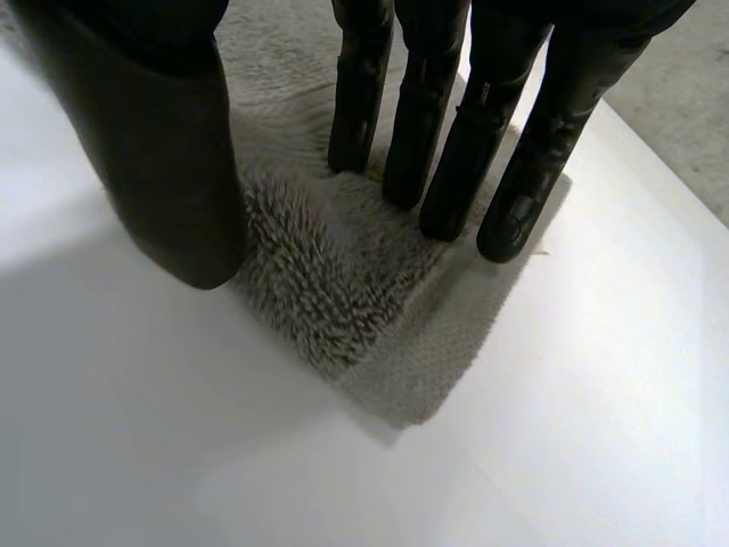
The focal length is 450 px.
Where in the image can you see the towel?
(330, 285)

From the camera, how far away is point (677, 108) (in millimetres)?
502

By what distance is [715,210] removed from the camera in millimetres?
518

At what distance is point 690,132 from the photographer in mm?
503

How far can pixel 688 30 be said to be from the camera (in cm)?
47.1
